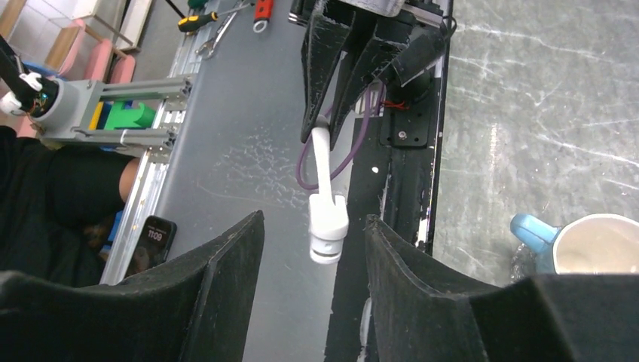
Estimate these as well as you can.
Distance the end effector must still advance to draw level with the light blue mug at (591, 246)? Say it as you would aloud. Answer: Seventy-four millimetres.
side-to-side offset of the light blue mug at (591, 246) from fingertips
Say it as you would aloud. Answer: Right by two hundred sixty-eight millimetres.
